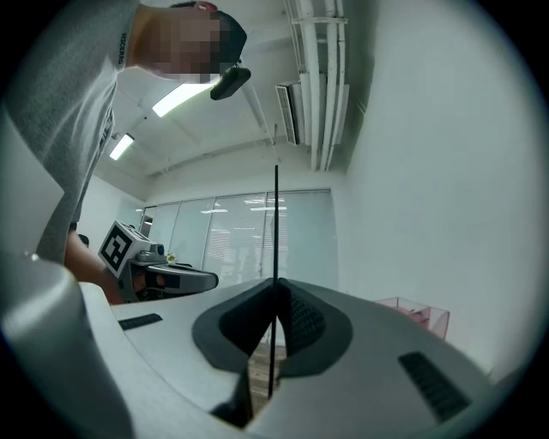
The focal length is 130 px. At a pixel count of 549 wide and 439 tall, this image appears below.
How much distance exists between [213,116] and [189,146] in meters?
1.059

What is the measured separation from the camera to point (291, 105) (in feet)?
4.260

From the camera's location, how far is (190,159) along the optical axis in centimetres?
289.3

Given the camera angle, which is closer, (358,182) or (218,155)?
(358,182)

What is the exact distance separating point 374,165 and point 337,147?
1.475 m

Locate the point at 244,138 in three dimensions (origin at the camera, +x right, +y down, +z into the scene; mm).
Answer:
(-624, -1589, 2344)

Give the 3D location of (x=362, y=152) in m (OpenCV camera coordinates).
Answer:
(1.097, -0.818, 1.348)

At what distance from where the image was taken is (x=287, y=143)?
2.542m

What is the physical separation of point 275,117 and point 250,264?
2.492 metres

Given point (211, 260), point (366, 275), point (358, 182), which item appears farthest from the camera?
point (211, 260)

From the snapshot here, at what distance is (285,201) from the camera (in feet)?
6.986

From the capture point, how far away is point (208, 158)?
295.0 cm

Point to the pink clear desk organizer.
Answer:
(416,313)

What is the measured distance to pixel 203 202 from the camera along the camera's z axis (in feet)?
8.150

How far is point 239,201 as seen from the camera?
2300mm

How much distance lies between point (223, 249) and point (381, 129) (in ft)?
8.477

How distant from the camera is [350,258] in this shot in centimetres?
154.0

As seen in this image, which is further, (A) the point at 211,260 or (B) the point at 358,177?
(A) the point at 211,260
